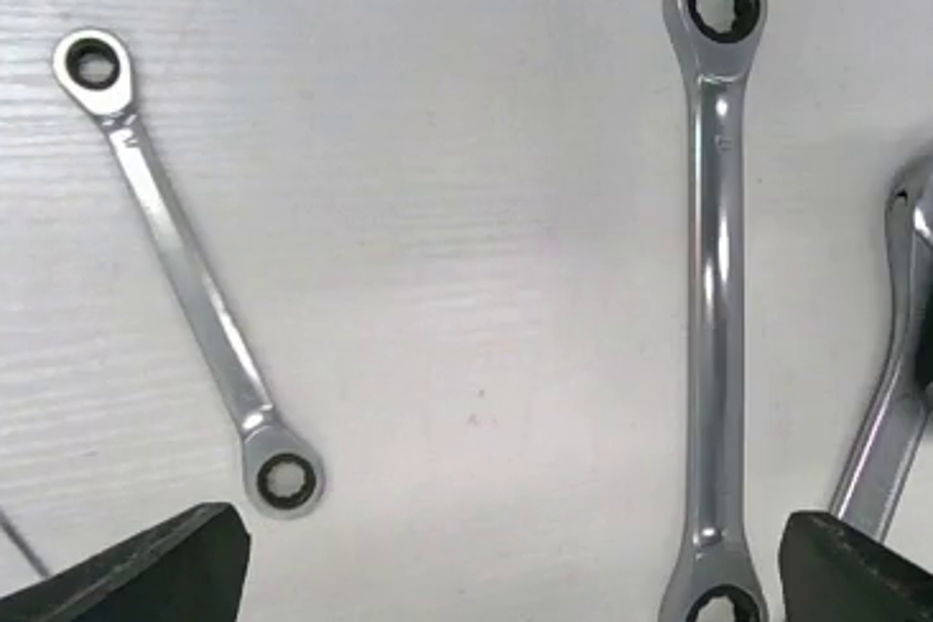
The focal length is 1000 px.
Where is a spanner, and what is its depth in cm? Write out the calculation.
Position in the image: (284, 470)
Endpoints: (75, 34), (301, 514)
Span in pixels = √((301 - 75)² + (514 - 34)²) = 531 px
True span ≈ 13.8 cm
Depth = focal length · true span / span in pixels = 1000 · 13.8 / 531 = 26.0 cm
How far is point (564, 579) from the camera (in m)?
0.313
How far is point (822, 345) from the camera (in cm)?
33.8
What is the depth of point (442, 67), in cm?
28.7
